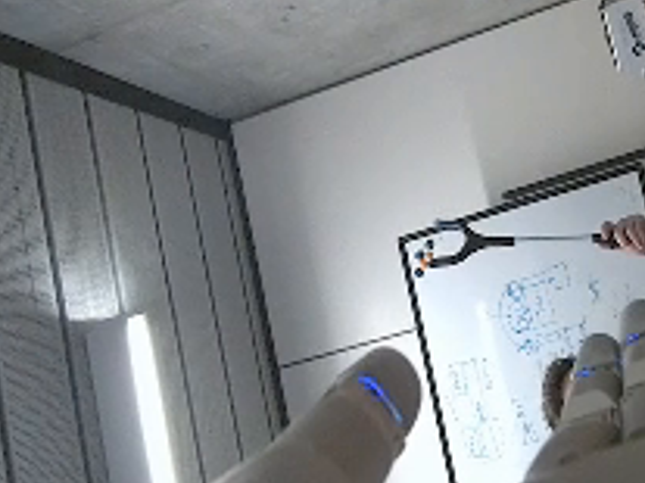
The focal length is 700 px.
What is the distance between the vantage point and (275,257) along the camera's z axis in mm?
2979

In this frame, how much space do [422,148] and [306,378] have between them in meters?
0.976

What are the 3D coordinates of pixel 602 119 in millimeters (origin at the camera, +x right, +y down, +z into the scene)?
(1086, -435, 2530)

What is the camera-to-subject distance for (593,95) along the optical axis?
2541 mm

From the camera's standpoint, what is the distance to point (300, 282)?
294.4cm

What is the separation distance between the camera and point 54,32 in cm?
229.3

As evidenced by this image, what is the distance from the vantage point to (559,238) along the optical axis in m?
2.532

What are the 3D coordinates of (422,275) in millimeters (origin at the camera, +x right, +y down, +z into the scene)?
(405, 122, 2713)

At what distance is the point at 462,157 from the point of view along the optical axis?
2.719m

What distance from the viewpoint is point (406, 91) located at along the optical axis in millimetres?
2794

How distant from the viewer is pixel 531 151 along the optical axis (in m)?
2.625

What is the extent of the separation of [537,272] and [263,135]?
1234 mm

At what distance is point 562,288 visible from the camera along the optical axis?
99.43 inches

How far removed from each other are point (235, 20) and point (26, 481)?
4.341 feet

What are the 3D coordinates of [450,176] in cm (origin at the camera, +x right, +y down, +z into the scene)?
(52.1, -24.0, 273.7)

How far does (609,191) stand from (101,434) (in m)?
1.833
